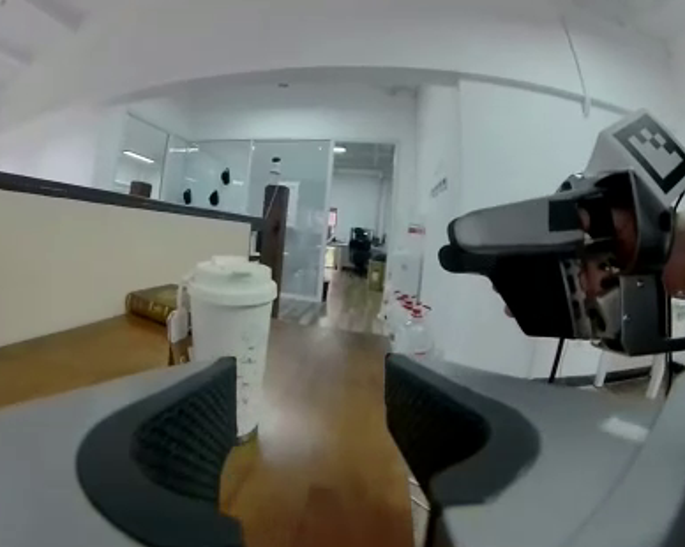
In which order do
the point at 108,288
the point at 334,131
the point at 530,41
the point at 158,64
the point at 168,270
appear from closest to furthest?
1. the point at 108,288
2. the point at 168,270
3. the point at 530,41
4. the point at 158,64
5. the point at 334,131

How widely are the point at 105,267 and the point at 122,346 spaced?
198 mm

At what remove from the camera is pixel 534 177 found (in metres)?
1.53

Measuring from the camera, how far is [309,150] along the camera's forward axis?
11.739ft

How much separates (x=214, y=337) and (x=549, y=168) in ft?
7.06

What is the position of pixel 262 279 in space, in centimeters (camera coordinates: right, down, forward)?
(-7.6, 0.7, 24.7)

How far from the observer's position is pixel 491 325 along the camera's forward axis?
1709 mm

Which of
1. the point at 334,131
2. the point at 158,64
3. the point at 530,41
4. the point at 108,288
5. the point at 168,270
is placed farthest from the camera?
the point at 334,131

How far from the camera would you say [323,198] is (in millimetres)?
3650

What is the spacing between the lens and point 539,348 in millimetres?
1684

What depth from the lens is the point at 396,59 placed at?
4.739 ft

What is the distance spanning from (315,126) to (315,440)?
3.90m

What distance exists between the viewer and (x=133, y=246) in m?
0.54

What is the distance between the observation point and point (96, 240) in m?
0.43

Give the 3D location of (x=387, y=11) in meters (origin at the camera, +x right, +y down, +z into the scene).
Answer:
(0.373, -1.894, 1.390)

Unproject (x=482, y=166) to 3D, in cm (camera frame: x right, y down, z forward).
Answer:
(93.5, -67.4, 156.2)

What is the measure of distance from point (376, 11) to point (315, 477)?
7.952ft

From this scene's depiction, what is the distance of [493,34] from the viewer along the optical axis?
1337mm

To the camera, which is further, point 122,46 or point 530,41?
point 122,46

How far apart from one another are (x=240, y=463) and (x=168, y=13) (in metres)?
3.38

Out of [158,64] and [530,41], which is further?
[158,64]

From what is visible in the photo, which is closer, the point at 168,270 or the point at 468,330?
the point at 168,270

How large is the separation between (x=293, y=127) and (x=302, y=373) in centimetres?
382.3
